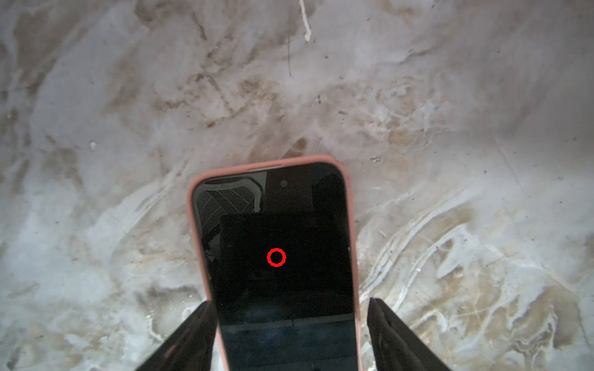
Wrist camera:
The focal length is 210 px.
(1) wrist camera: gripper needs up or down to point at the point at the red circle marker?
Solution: up
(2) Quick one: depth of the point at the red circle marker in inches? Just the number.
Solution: 4
